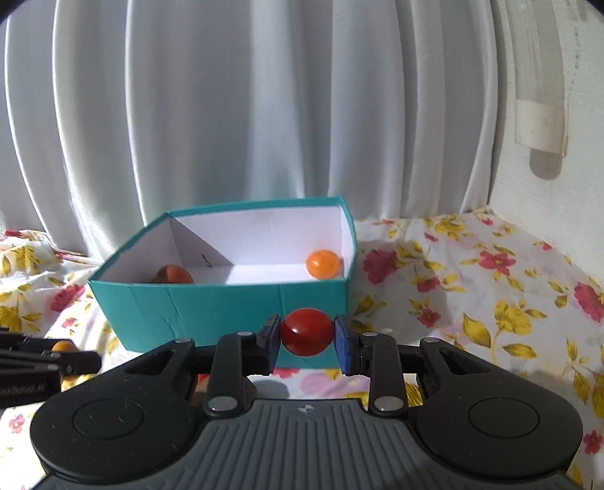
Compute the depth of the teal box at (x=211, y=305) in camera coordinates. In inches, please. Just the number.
9.3

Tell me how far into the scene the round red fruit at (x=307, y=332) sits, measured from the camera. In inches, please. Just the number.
4.8

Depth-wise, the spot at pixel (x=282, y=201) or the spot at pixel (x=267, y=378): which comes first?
spot at pixel (x=267, y=378)

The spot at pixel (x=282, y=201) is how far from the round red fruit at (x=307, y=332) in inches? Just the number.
11.9

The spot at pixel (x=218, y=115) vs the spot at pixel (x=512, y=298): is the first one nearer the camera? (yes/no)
no

